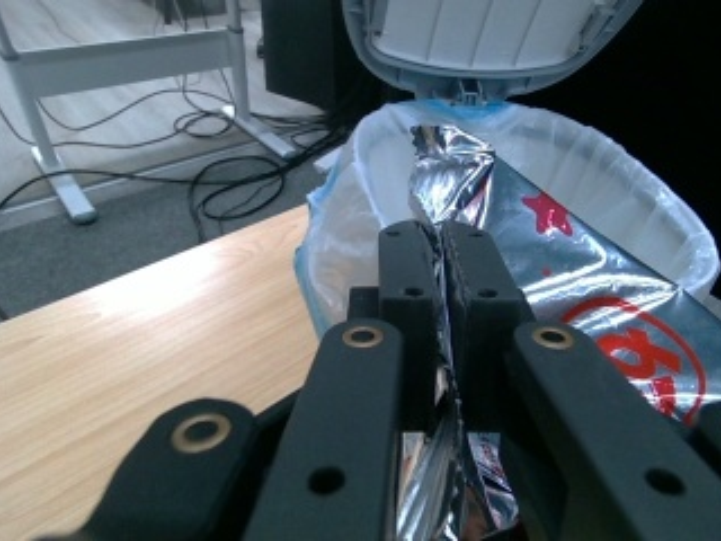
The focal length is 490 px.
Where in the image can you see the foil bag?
(586, 294)

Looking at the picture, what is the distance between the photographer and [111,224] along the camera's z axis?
1.603 m

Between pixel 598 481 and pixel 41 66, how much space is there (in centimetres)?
199.9

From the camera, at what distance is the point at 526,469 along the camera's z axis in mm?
73

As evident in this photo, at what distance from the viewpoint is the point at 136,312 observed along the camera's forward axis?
0.503 meters

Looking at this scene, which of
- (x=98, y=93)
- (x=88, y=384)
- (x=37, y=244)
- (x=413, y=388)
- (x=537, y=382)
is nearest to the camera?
(x=537, y=382)

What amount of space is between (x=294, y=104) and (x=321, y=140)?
400 mm

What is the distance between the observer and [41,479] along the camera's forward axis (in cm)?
37.6

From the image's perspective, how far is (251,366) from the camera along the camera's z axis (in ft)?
1.517

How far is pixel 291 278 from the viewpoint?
1.820 feet

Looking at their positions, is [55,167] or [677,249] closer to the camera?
[677,249]

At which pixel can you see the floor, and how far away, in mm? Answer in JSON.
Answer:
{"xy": [179, 170], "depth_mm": 1861}

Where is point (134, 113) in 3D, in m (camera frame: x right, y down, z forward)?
(-0.965, -0.672, 2.173)

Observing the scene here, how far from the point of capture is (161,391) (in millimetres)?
437

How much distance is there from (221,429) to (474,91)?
335mm

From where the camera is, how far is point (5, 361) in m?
0.451

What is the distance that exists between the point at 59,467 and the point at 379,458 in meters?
0.419

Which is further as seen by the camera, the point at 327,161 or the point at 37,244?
the point at 327,161

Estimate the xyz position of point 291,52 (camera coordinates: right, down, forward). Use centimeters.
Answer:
(-27.8, -89.7, 204.0)
